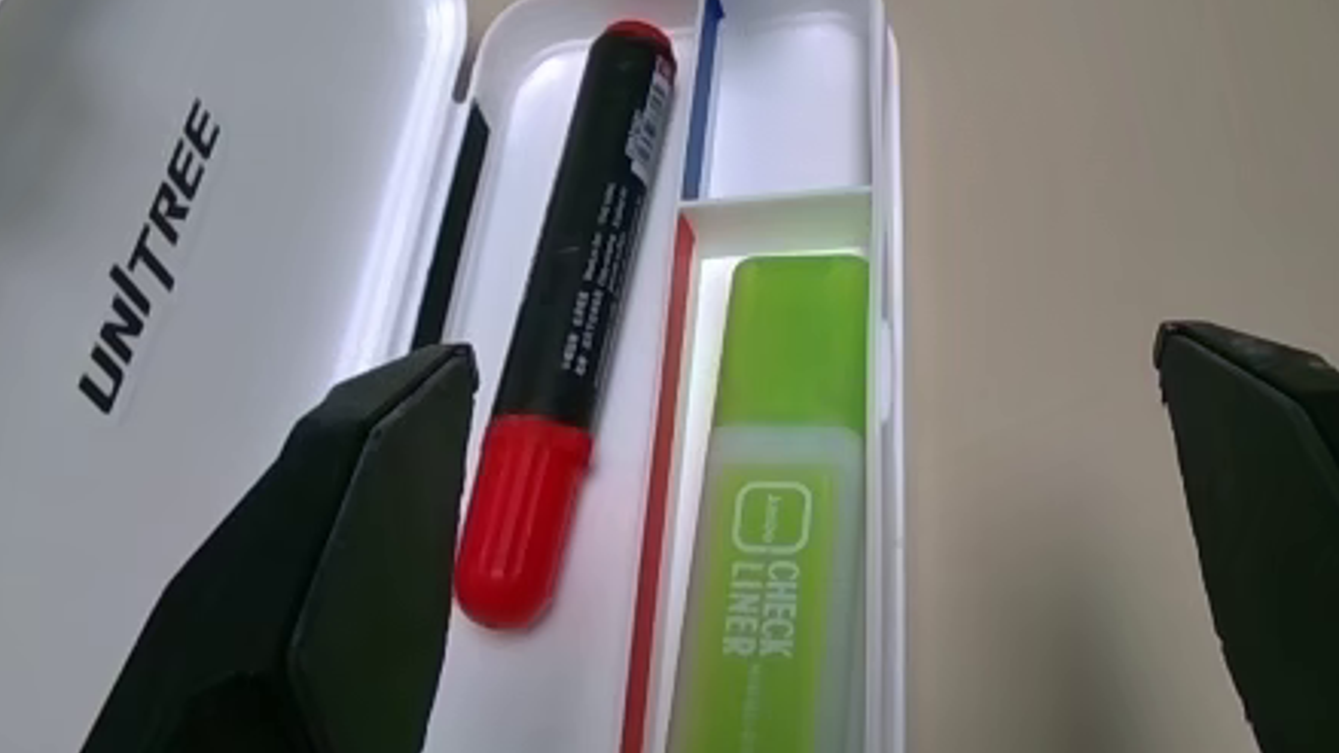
If a robot wrongly reported which side of the marker at <535, 449> the lime-green highlighter at <773, 626> is on, what did it report, right or left?
Left.
A list of the two items meant to run from left to right was accidentally written right to left. Which item heads that mistaken list, the lime-green highlighter at <773, 626> or the marker at <535, 449>?
The lime-green highlighter.
